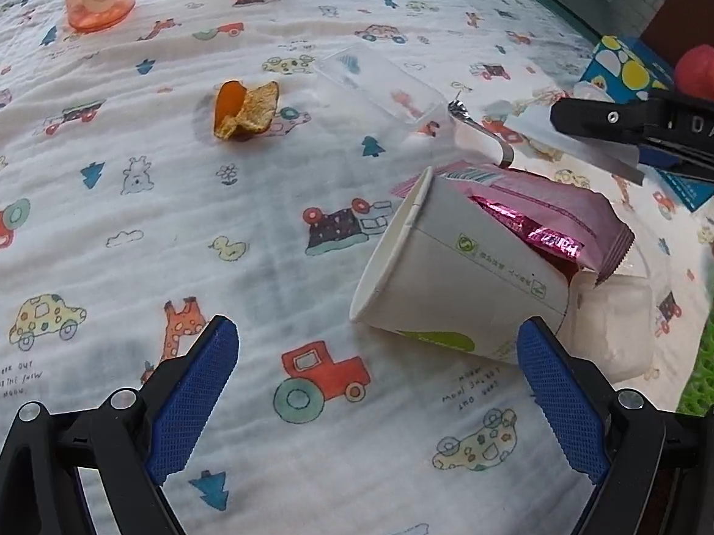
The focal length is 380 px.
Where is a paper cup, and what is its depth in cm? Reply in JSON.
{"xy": [448, 276], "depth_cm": 14.0}
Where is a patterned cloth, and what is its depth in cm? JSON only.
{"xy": [71, 218], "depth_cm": 15.6}
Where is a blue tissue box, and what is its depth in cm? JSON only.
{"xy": [621, 66], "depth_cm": 34.0}
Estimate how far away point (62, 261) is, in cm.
14.2
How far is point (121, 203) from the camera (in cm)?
17.1
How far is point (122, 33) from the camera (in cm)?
24.8
